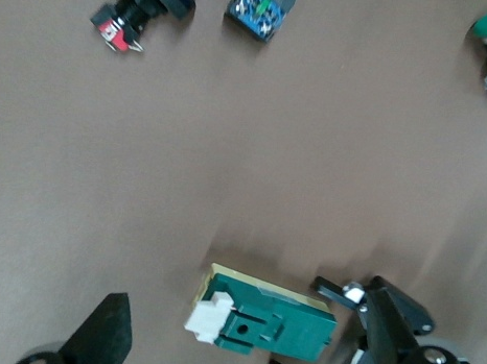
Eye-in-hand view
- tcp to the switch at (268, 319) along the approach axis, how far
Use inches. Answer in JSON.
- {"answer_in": 5.4}
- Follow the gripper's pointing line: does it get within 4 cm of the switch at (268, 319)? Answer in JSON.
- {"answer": false}
